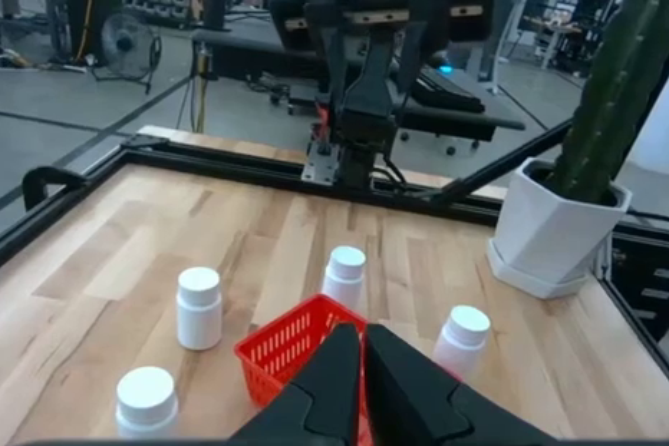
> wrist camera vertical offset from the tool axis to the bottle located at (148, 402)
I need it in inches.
Down by 5 inches
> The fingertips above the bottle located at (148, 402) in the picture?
Yes
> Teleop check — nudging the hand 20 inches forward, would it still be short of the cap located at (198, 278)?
No
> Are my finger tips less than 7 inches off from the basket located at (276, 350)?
No
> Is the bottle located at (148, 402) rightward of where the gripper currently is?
No
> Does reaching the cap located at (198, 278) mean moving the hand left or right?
Left
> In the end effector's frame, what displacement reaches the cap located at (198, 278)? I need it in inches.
Left by 5 inches; down by 4 inches; forward by 11 inches
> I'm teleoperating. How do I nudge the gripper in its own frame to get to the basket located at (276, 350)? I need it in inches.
Left by 2 inches; down by 6 inches; forward by 10 inches
